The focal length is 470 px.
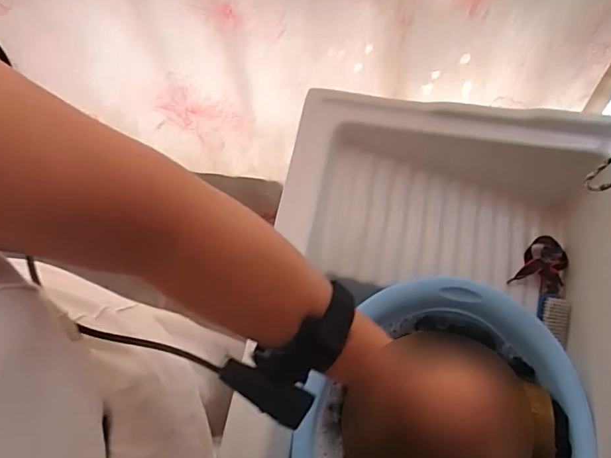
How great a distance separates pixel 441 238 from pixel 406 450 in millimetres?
289

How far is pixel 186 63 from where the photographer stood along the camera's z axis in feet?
2.662

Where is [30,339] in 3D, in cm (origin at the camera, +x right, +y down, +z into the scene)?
(-13.8, 5.7, 26.4)

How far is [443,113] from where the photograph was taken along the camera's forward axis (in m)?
0.643

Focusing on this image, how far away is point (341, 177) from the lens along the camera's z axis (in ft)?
2.288

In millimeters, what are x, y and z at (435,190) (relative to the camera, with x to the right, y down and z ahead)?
(191, -55, 669)

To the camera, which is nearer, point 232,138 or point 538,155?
point 538,155

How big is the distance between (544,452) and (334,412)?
260mm

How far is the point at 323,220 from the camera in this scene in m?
0.711

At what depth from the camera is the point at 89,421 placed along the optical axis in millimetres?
294

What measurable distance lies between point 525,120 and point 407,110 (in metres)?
0.163

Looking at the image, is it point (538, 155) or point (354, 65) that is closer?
point (538, 155)

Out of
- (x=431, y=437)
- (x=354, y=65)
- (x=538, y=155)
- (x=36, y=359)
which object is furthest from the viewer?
(x=354, y=65)

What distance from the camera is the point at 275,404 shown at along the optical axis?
1.137 ft

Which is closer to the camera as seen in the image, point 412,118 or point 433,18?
point 433,18

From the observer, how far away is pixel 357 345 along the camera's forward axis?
0.332 m

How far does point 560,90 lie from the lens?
2.107 ft

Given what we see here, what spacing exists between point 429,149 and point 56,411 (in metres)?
0.531

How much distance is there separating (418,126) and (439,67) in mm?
87

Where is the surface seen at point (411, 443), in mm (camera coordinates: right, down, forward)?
(131, 261, 563)

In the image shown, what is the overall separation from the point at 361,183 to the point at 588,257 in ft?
1.128

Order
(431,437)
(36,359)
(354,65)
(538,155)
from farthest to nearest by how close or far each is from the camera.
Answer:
(354,65)
(538,155)
(431,437)
(36,359)

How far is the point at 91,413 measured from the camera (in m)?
0.296
